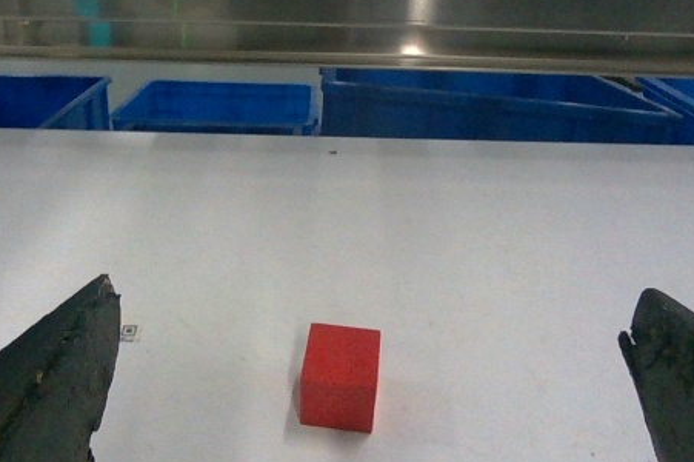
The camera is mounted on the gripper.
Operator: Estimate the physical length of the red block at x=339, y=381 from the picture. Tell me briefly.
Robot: The actual length of the red block at x=339, y=381 is close to 0.048 meters.
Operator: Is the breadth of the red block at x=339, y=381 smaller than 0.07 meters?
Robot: Yep.
